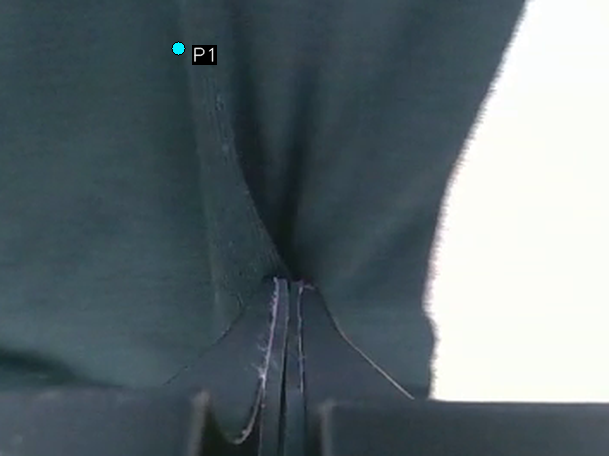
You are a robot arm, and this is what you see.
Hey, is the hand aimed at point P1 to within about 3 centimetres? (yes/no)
no

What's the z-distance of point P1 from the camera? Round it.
14 centimetres

